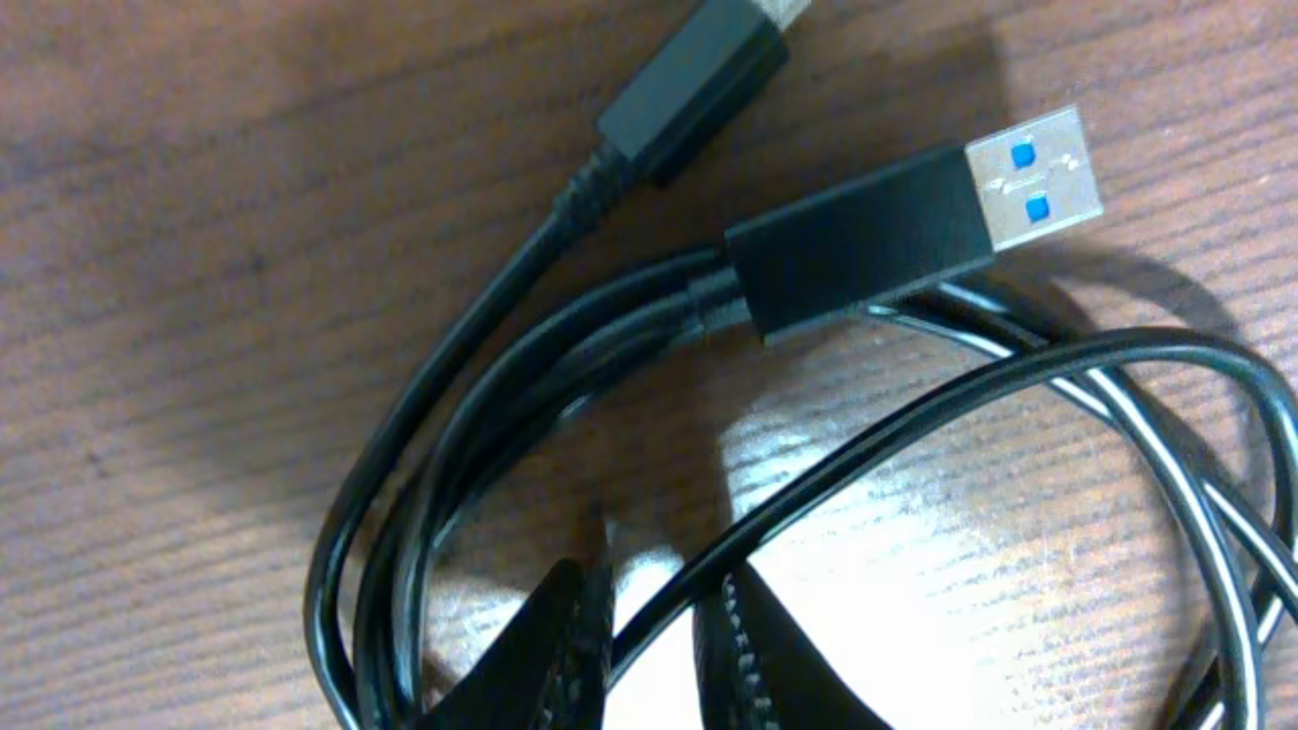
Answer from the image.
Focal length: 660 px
Question: Report the longest visible dimension of the black USB plug seen at x=907, y=226. Answer in inches.
Answer: 1.6 inches

Question: Width of the black USB plug seen at x=907, y=226 please. Answer in inches.
Answer: 0.5 inches

Question: depth of the black USB plug seen at x=907, y=226
Answer in inches.
Answer: 2.9 inches

